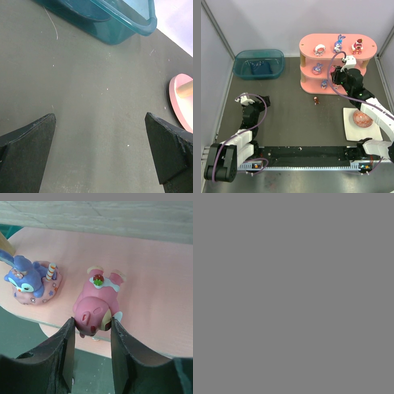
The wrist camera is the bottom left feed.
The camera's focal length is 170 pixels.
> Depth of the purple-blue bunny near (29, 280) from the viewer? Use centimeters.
17.7 cm
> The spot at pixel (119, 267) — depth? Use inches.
8.8 in
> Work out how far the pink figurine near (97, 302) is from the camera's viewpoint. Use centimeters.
14.4 cm
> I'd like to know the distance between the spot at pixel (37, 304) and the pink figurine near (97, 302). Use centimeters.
9.6 cm
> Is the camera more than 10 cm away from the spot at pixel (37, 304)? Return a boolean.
True
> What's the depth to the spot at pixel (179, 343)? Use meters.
0.174 m
